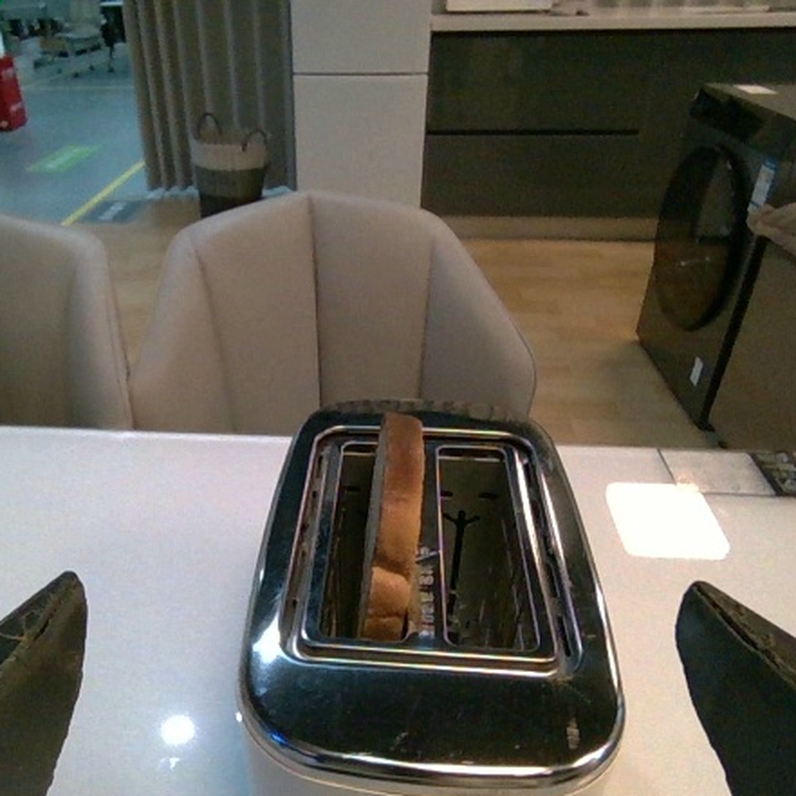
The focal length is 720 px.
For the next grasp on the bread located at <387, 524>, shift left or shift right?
right

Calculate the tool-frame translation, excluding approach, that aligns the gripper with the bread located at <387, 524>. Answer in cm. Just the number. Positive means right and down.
(2, 11)

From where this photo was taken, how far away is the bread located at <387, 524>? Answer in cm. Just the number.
31

